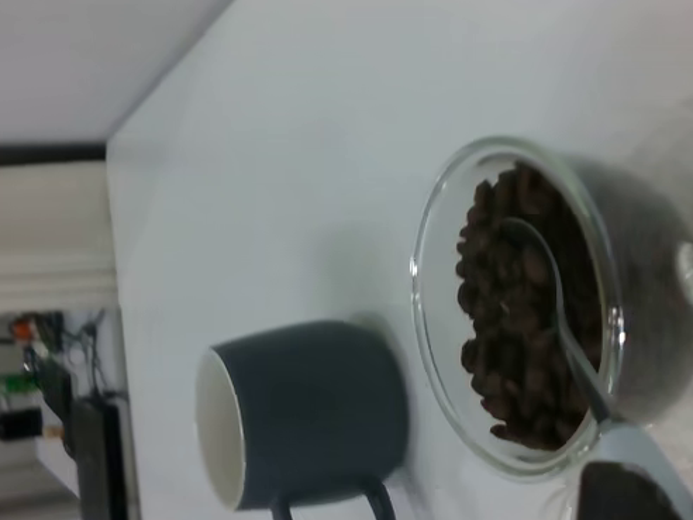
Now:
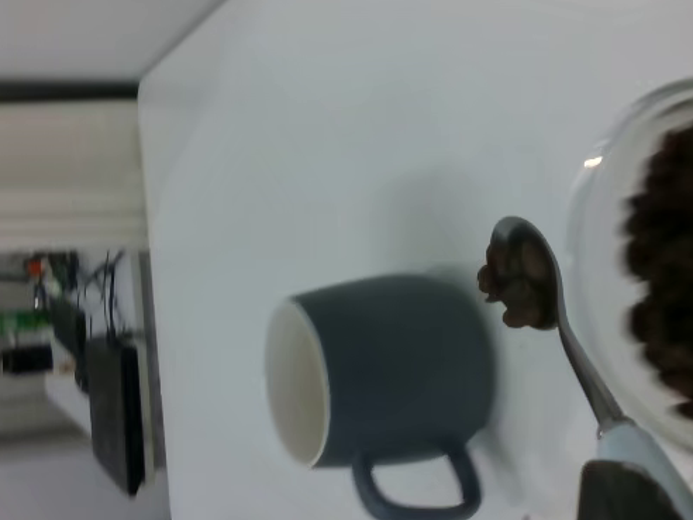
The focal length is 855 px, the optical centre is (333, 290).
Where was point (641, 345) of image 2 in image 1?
[471, 376]
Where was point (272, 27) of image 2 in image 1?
[214, 95]
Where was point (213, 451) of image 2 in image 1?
[180, 506]
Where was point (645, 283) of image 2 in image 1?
[473, 321]
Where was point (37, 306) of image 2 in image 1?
[27, 369]
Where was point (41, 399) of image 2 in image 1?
[34, 465]
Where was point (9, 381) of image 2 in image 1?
[0, 447]
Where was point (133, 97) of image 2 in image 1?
[102, 158]
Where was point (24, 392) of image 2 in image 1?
[17, 458]
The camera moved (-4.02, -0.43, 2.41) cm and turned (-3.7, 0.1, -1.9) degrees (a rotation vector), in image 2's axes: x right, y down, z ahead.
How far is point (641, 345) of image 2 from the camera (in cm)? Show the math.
Match in image 1: (471, 376)
Lens distortion: small
Corrected for the turn = (471, 376) rotated by (3.7, -0.1, 1.9) degrees = (467, 325)
Parallax in x = 467 − 641 = -174 px
Pixels from centre = 467 − 333 = 134 px
Depth = (focal length × move right − pixels from centre × move ahead) / parallax = (855 × (-4.02) − 134 × 2.41) / (-174) = (-3437.1 − 322.94) / (-174) = -3760.04 / (-174) = 21.6 cm
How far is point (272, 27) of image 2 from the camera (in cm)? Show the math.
Match in image 1: (214, 95)
Lens distortion: small
Corrected for the turn = (214, 95) rotated by (3.7, -0.1, 1.9) degrees = (218, 32)
Parallax in x = 218 − 272 = -54 px
Pixels from centre = 218 − 333 = -115 px
Depth = (focal length × move right − pixels from centre × move ahead) / parallax = (855 × (-4.02) − (-115) × 2.41) / (-54) = (-3437.1 − (-277.15)) / (-54) = -3159.95 / (-54) = 58.5 cm
